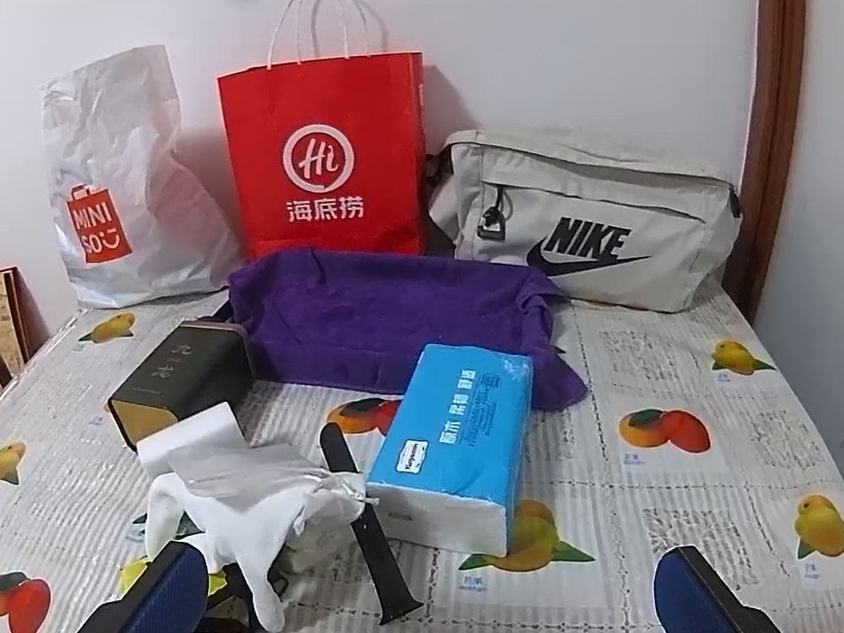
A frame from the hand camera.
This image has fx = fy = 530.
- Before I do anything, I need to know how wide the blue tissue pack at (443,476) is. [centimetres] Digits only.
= 8.8
